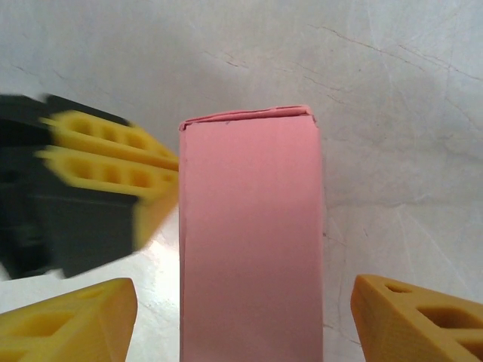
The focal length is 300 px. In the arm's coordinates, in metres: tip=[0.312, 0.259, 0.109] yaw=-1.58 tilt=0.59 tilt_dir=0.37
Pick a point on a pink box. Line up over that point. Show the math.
Pink box: pixel (250, 165)
Where the gripper would land: (242, 293)
Offset right in the picture: about 0.006 m
Offset up in the picture: about 0.039 m
Picture right, in the arm's axes = (cos(yaw), sin(yaw)) = (cos(-1.58), sin(-1.58)) = (-0.009, -1.000)
Picture up, in the arm's axes = (-sin(yaw), cos(yaw)) = (1.000, -0.009)
Move = offset right * picture right + offset up * picture up = 0.006 * (-0.009, -1.000) + 0.039 * (1.000, -0.009) = (0.039, -0.006) m
Target = tip + move = (0.312, 0.259) + (0.039, -0.006) = (0.351, 0.253) m
Distance to move = sqrt(0.039^2 + (-0.006)^2) = 0.039 m
Lined up to begin with (within 0.02 m)? 0.039 >= 0.02, so no
